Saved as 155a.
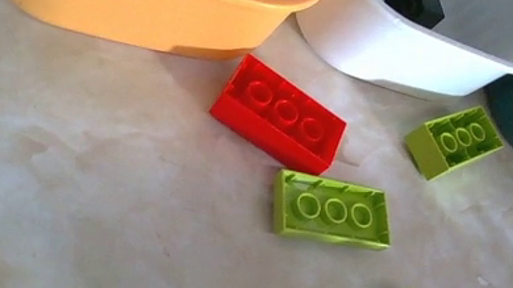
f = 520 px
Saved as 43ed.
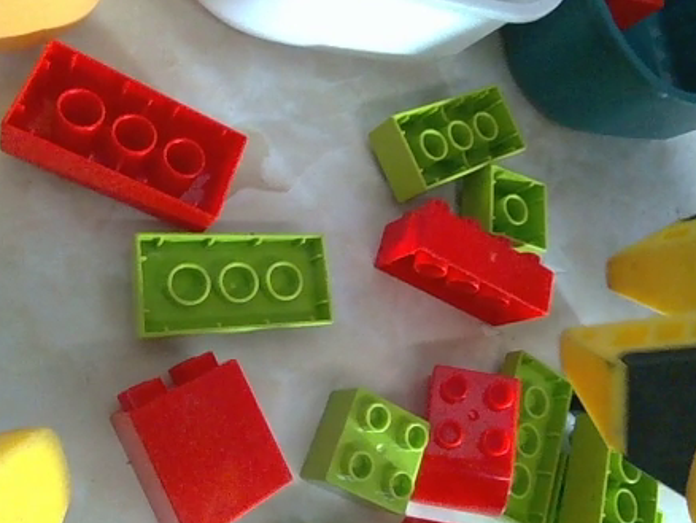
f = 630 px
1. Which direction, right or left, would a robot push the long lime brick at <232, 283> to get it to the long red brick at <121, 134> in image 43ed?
left
